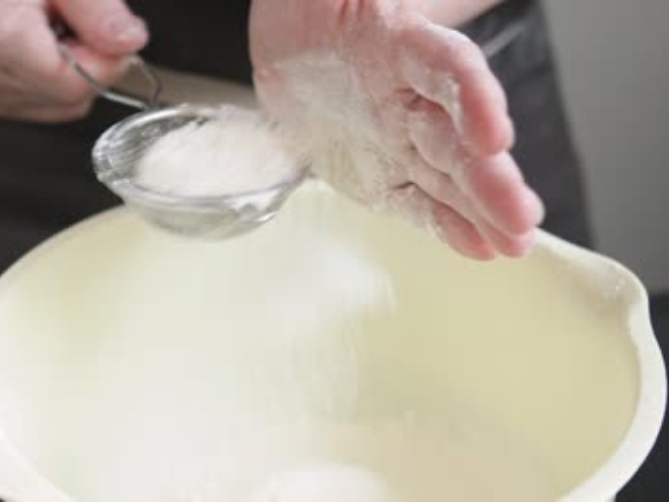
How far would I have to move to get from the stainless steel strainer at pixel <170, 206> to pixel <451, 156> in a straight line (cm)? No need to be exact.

roughly 15cm

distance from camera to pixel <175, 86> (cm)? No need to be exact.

roughly 96cm

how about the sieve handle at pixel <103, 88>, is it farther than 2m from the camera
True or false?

false

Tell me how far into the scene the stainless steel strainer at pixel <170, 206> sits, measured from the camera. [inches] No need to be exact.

roughly 32in

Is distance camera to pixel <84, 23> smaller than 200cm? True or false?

true

